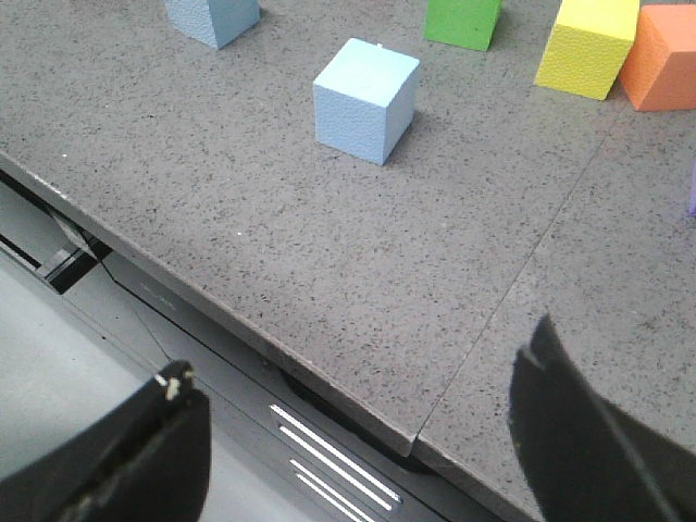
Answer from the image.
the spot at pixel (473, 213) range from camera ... 39.3 centimetres
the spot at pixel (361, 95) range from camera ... 37.7 centimetres
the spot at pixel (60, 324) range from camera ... 123.2 centimetres
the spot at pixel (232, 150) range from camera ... 42.9 centimetres
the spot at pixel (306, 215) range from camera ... 39.3 centimetres
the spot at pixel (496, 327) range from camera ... 34.2 centimetres
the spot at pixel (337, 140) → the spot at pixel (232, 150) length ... 8.5 centimetres
